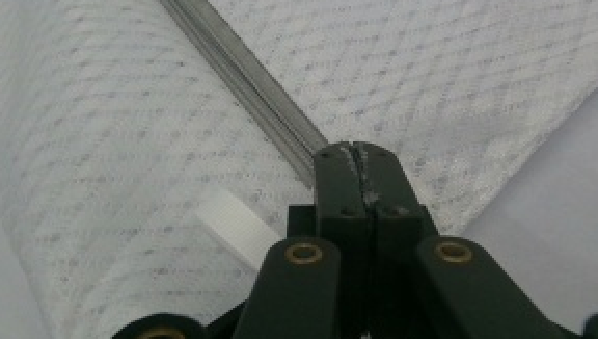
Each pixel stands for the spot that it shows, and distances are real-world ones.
**Question:** What is the Euclidean distance between point (499,152) and point (173,175)?
**Answer:** 0.08 meters.

**Question:** Does point (563,25) fall at a range of less than 0.06 meters from the camera? Write 1 for yes and 0 for no.
**Answer:** 0

**Question:** Let me know the depth of point (173,175).
**Answer:** 0.11 meters.

**Question:** the depth at point (499,152)?
**Answer:** 0.11 meters.

